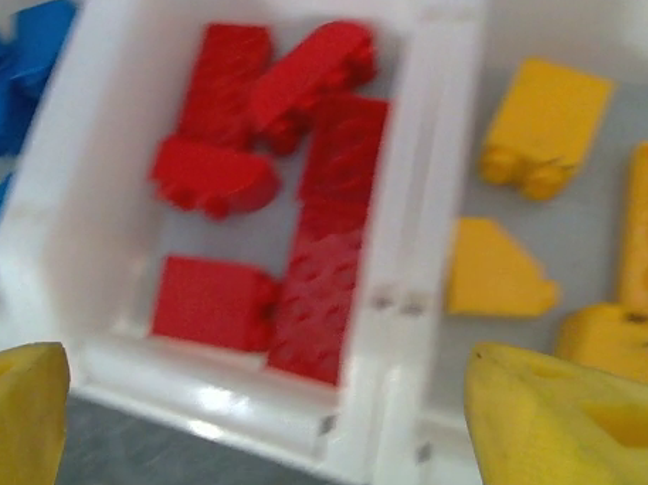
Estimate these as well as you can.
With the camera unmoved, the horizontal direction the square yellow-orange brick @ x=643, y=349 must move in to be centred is left.
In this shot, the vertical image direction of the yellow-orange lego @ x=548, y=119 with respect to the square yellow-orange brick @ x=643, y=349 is up.
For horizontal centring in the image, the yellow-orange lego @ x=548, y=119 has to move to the left.
